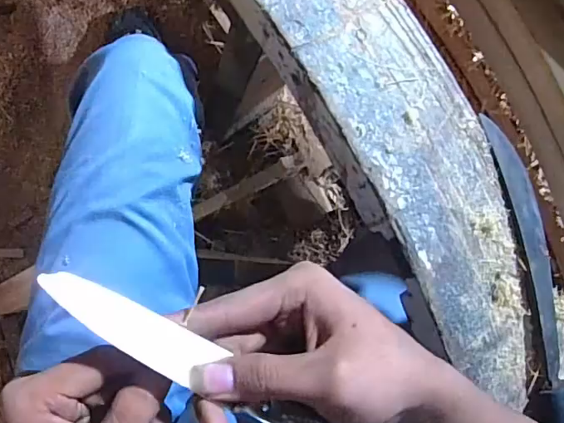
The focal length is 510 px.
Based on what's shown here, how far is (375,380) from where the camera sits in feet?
0.726

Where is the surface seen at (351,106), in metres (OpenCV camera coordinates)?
(0.057, -0.081, 0.395)

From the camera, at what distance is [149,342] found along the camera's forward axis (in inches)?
8.49

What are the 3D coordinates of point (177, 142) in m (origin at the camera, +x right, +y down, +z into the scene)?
(-0.088, -0.059, 0.427)

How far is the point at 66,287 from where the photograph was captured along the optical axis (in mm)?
206

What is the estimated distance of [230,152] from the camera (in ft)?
2.759

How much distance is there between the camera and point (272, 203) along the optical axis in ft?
2.840

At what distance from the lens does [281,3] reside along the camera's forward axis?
1.306 feet

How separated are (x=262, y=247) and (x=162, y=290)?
462mm

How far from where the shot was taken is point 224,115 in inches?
33.90

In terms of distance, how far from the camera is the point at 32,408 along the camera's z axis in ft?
0.652

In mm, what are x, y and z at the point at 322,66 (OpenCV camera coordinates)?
(37, -113, 397)

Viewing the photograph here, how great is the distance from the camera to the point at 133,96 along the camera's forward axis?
1.325ft
